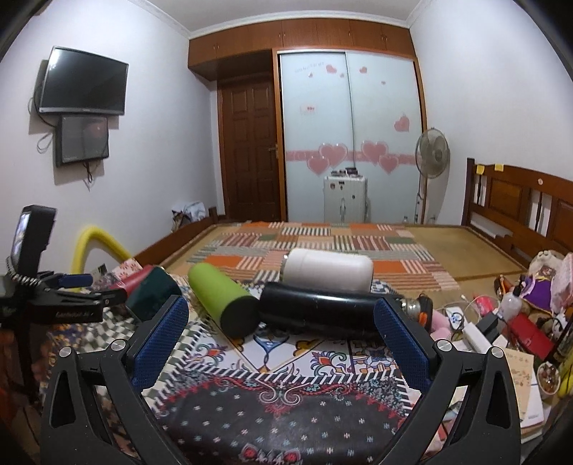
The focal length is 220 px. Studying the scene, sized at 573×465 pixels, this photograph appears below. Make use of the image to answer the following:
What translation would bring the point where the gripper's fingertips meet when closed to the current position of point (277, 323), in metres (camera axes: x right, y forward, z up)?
(-0.004, 0.145, -0.076)

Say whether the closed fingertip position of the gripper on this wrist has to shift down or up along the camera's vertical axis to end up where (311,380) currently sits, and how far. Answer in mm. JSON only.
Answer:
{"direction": "down", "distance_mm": 120}

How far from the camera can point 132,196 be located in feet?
4.533

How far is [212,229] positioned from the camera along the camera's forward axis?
1419 millimetres

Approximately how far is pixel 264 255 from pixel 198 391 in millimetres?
812

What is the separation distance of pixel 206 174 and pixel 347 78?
1.991 metres

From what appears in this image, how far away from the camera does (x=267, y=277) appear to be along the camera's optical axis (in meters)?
0.804

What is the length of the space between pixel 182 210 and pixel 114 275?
1.367 m

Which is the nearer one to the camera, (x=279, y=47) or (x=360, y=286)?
(x=360, y=286)

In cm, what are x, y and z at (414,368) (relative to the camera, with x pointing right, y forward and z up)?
(5.2, 6.3, -5.1)

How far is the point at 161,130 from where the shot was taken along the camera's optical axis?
164.3 centimetres

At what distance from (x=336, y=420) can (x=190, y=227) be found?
3.999 feet

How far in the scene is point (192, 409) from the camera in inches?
6.32

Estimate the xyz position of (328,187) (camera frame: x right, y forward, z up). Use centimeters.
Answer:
(39.9, 178.4, 41.3)

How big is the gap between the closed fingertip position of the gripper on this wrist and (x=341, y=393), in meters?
0.149

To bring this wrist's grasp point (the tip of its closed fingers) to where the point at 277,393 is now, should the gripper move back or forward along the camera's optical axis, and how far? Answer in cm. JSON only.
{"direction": "forward", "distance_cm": 5.8}

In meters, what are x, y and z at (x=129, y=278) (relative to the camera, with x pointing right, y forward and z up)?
(-0.272, 0.328, -0.075)

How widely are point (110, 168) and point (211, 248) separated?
37.63 inches

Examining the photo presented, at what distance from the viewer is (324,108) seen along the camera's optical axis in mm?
1871

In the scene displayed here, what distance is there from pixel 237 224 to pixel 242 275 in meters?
0.721

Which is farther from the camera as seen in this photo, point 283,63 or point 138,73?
point 283,63

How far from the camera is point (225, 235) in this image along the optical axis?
128.2 cm

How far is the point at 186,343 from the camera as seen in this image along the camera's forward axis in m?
0.261

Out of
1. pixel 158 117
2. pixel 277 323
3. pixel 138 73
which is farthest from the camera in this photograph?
pixel 158 117

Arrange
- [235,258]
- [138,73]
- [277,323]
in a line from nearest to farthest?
[277,323], [235,258], [138,73]

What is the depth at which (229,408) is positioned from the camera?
16.6cm

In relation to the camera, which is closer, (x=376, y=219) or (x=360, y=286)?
(x=360, y=286)
